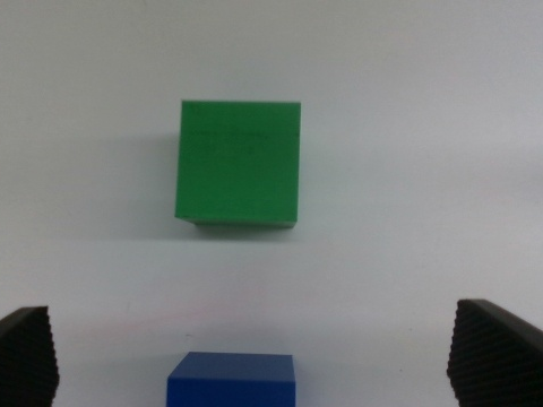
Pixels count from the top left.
The horizontal offset in the image from the tool tip to the blue cube located at (231,380) is 7 millimetres to the left.
Lining up the fingers on the green cube located at (240,164) means moving them 4 millimetres to the left and 18 millimetres up.
The remaining forward travel before the fingers are even with the blue cube located at (231,380) is 59 millimetres.
